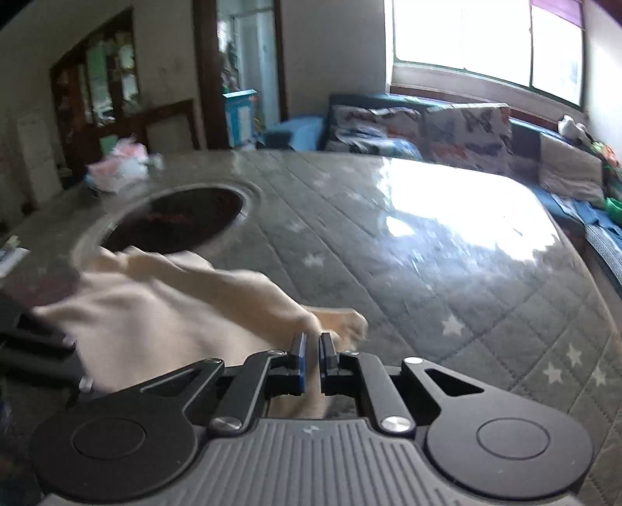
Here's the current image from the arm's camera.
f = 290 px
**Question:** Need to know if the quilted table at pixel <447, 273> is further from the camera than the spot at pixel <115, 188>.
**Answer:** no

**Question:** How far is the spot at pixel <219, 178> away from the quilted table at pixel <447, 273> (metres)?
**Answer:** about 0.431 m

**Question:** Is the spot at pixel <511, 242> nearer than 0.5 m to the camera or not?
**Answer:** yes

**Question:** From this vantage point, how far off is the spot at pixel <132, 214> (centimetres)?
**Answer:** about 42.1 cm

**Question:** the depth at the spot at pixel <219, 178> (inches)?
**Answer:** about 20.1 in

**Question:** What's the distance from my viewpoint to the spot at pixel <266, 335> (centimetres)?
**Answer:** about 17.2 cm

